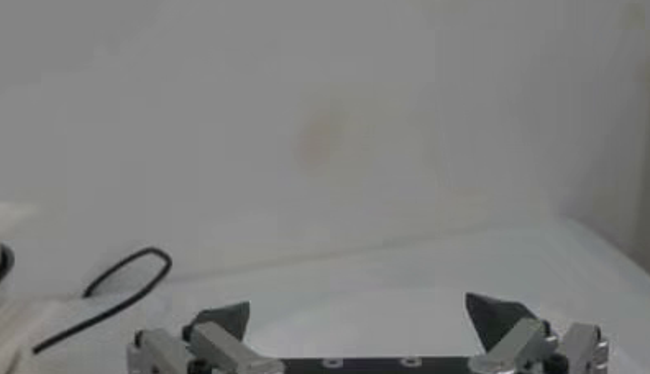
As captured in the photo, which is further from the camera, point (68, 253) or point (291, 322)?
point (68, 253)

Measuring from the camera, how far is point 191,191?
24.38 inches

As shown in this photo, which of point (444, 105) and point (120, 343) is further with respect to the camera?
point (444, 105)

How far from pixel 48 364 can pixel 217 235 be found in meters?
0.21

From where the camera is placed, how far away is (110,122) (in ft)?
1.99

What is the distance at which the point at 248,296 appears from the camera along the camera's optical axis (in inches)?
22.75

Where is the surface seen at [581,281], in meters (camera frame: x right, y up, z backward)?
(0.231, -0.085, -0.480)

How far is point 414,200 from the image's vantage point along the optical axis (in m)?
0.62

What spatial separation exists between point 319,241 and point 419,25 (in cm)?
26.7

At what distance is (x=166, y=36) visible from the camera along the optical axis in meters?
0.57

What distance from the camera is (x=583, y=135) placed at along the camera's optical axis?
23.90 inches

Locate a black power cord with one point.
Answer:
[115,309]

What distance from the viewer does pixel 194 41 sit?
575 millimetres

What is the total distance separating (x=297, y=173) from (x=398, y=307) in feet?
0.70

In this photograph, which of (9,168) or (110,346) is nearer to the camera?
(110,346)

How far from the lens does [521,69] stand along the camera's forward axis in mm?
586

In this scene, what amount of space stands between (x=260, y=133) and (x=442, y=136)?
0.668 ft

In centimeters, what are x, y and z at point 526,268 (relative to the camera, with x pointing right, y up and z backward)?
(19.6, -7.9, -52.2)
